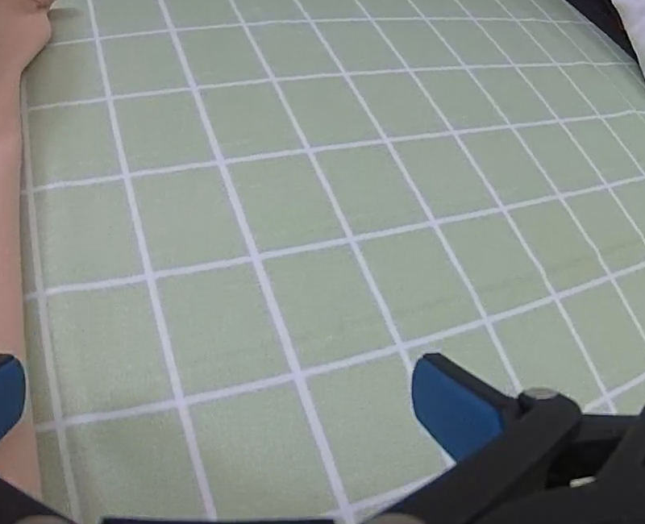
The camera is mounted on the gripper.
[INFO] pixel (186, 68) vs pixel (293, 355) farther: pixel (186, 68)
[INFO] pixel (443, 152) camera distance (centimetres): 27.0
[INFO] pixel (145, 400) z distance from camera (centimetres): 17.5
[INFO] pixel (137, 179) range from camera (centimetres): 22.2
